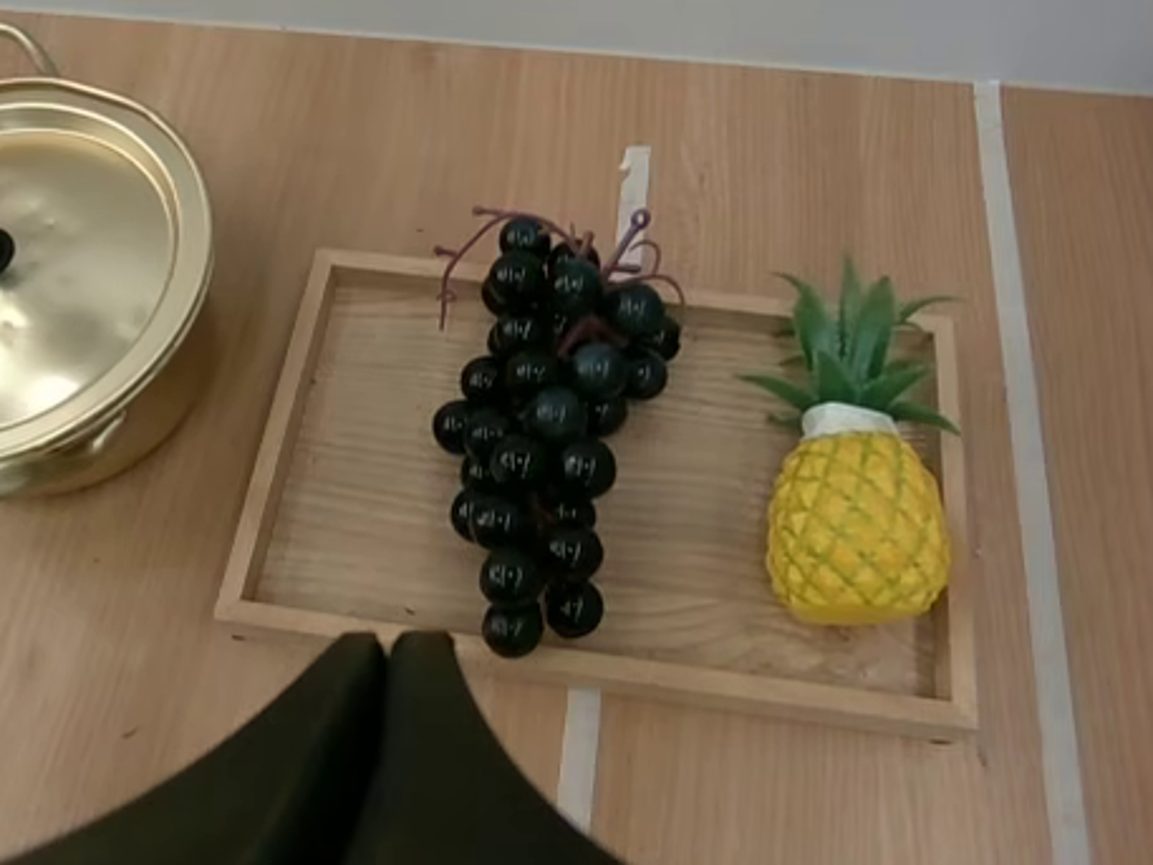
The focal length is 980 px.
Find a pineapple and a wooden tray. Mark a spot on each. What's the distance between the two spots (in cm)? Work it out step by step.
Pineapple: at (859, 545), depth ≈ 30.5 cm
Wooden tray: at (349, 545), depth ≈ 36.9 cm
Gap across the image ≈ 16.9 cm
Depth gap = 36.9 - 30.5 = 6.4 cm
Total distance = √(gap across the image² + depth gap²) = √(16.9² + 6.4²) = 18.1 cm
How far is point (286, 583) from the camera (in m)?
0.36
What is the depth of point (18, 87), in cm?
38.9
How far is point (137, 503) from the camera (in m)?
0.39
